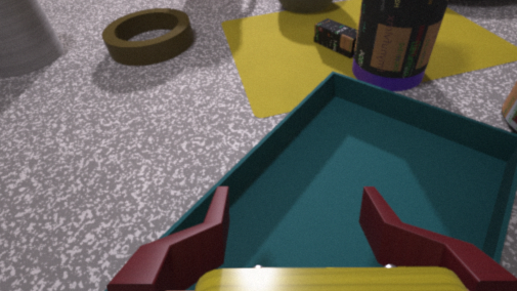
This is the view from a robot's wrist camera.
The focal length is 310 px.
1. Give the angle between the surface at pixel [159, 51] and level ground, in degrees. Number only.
90
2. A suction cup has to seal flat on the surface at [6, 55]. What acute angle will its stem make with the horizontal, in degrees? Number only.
1
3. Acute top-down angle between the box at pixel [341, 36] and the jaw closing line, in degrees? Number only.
50
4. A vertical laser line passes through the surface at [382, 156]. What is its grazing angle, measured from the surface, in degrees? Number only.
90
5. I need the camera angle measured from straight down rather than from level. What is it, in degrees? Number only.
43
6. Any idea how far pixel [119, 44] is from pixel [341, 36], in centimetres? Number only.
24
